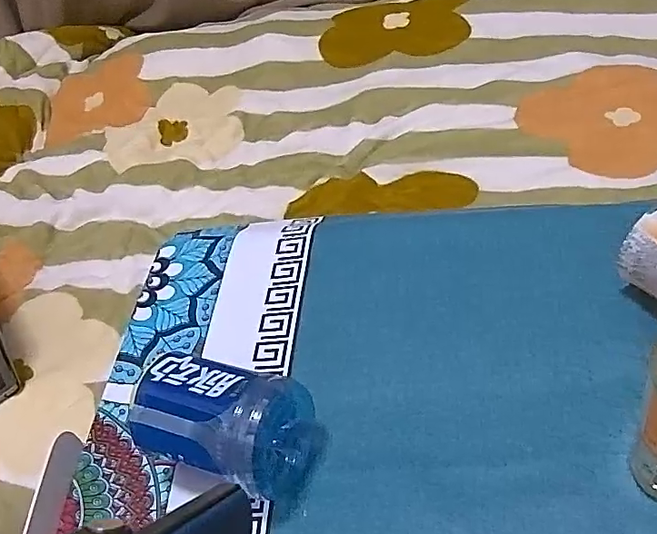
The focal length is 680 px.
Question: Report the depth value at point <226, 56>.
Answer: 120.8 cm

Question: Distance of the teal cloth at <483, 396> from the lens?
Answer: 37.3 cm

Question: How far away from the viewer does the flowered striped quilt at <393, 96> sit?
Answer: 100.1 cm

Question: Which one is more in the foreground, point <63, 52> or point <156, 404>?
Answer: point <156, 404>

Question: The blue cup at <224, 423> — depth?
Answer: 32.4 cm

